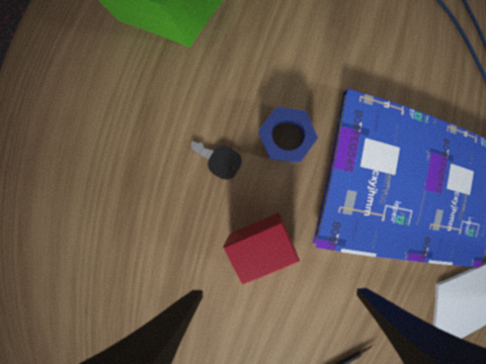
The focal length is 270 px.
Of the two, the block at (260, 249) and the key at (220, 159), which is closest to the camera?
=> It looks like the block is nearer.
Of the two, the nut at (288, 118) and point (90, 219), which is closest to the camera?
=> It looks like the nut at (288, 118) is nearer.
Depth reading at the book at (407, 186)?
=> Estimated at 190 millimeters.
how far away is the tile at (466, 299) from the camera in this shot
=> Estimated at 197 millimeters.
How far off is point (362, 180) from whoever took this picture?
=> Looks like 193 millimeters.
